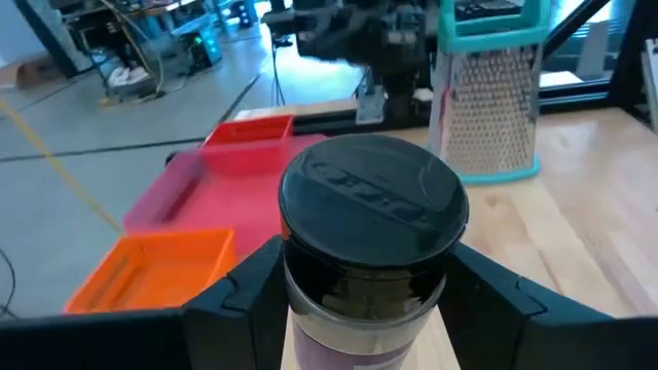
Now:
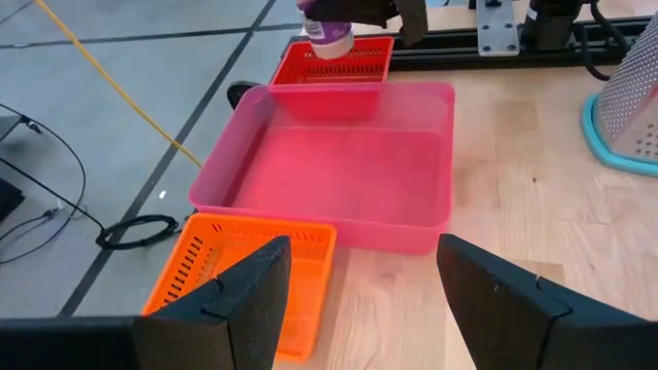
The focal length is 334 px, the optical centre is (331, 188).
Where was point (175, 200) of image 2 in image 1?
hidden
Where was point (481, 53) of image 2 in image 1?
[357, 122]
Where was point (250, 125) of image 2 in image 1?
[180, 180]
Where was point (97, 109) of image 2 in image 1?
[42, 215]
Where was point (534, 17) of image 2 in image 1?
[387, 97]
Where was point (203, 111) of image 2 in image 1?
hidden
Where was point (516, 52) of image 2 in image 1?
[381, 120]
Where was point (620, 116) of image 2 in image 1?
[437, 148]
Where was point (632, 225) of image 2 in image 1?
hidden
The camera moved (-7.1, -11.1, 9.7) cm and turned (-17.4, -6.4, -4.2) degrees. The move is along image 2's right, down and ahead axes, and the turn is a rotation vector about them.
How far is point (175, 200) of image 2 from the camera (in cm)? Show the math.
In image 1: hidden, so can't triangulate
Depth ≈ 158.8 cm
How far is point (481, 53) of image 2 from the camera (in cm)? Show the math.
In image 1: (357, 122)
Lens distortion: small
Corrected for the turn = (357, 122) rotated by (17.4, 6.4, 4.2) degrees = (410, 8)
Parallax in x = 410 - 481 = -71 px
Pixels from centre = 410 - 331 = 79 px
Depth = (focal length × move right - pixels from centre × move ahead) / parallax = (334 × (-7.1) - 79 × 9.7) / (-71) = (-2371.4 - 766.3) / (-71) = -3137.7 / (-71) = 44.2 cm
